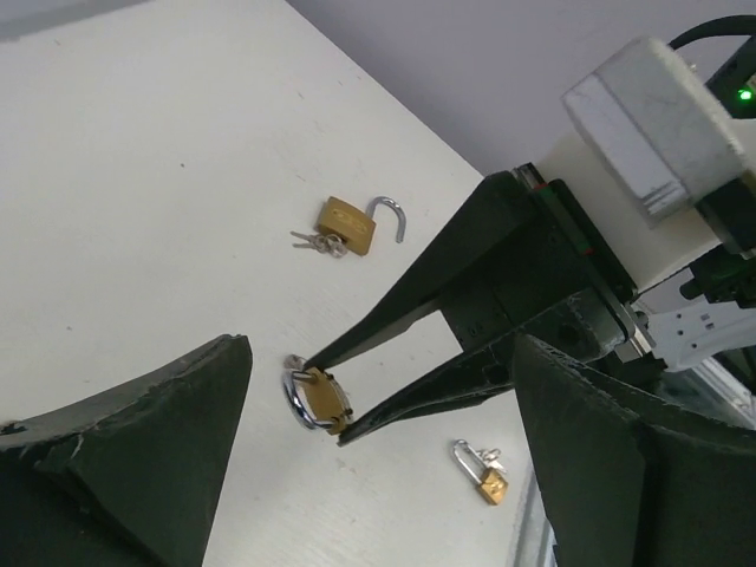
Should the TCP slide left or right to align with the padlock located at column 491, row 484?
In the photo, the padlock located at column 491, row 484 is found to the right of the gripper.

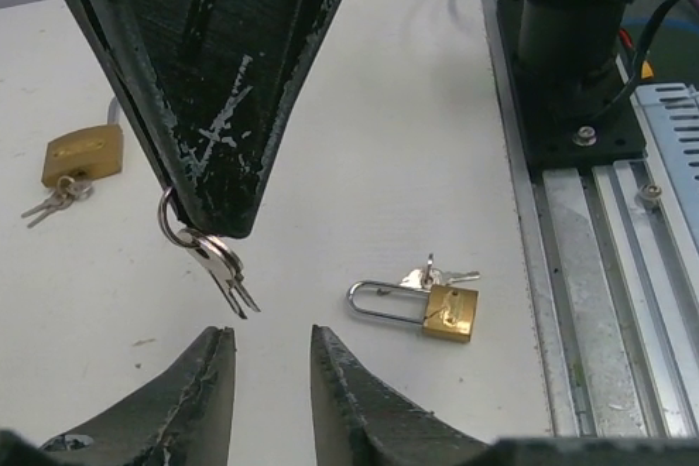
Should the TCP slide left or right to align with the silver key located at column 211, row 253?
In the photo, the silver key located at column 211, row 253 is found to the left of the gripper.

